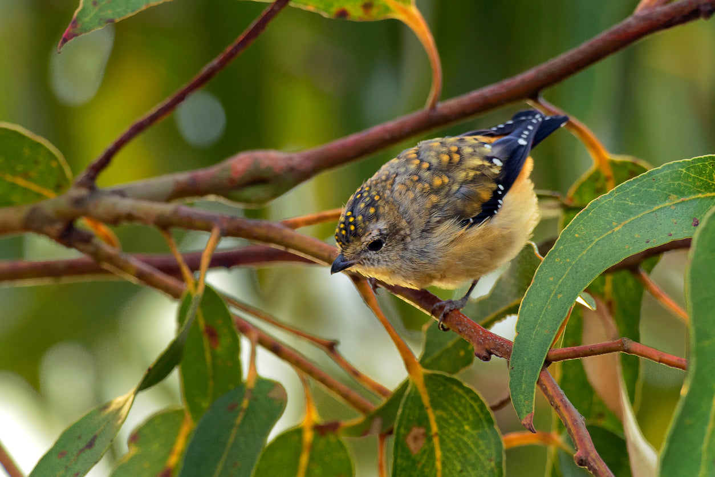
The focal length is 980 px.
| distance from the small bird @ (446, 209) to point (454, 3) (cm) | 14.1 |
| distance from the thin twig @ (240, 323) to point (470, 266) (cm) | 7.6 |
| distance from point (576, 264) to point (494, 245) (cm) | 9.4 |
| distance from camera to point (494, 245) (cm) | 32.0 |
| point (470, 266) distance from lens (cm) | 31.9 |
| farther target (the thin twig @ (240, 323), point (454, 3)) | point (454, 3) |
